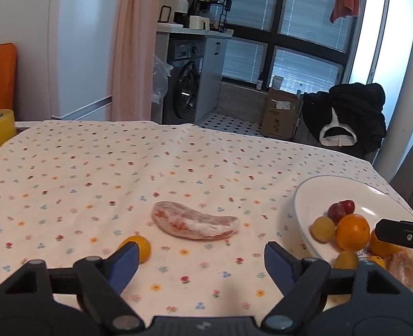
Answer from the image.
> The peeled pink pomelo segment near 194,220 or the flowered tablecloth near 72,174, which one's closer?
It looks like the peeled pink pomelo segment is nearer.
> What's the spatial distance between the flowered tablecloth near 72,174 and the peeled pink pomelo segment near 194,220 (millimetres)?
Around 181 mm.
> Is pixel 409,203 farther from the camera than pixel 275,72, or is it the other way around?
Pixel 275,72 is the farther one.
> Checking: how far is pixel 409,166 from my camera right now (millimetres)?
It's roughly 970 mm from the lens.
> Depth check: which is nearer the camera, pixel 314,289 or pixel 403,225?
The nearer one is pixel 314,289.
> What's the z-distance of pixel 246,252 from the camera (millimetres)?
Looks like 243 mm.
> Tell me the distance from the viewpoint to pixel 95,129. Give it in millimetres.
The camera is 433 mm from pixel 95,129.
